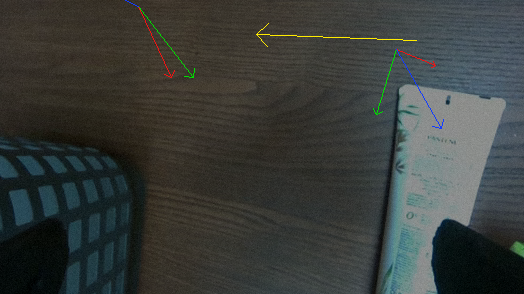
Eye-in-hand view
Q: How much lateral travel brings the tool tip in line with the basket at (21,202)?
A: Left 143 mm
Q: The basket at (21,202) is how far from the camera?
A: 220 mm
